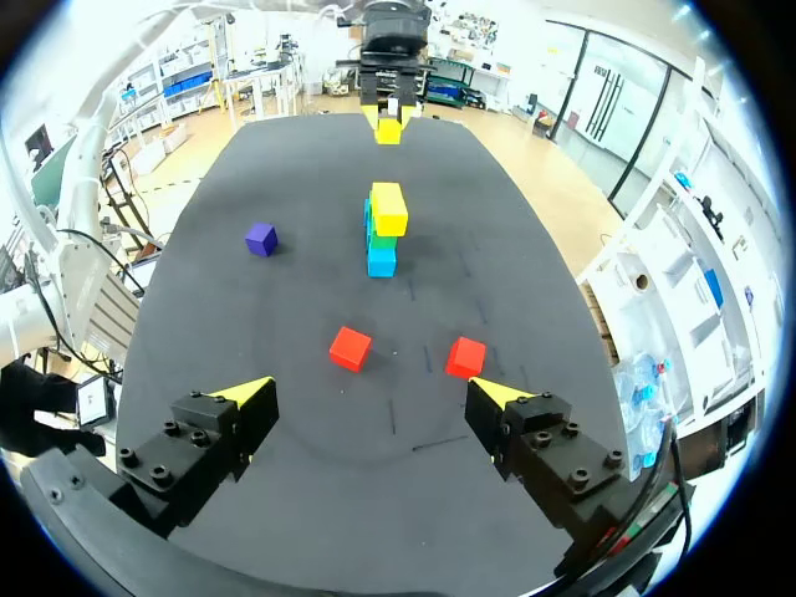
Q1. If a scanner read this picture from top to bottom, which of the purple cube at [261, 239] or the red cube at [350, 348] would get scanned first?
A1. the purple cube

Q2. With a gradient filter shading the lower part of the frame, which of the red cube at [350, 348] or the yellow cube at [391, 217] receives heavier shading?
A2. the red cube

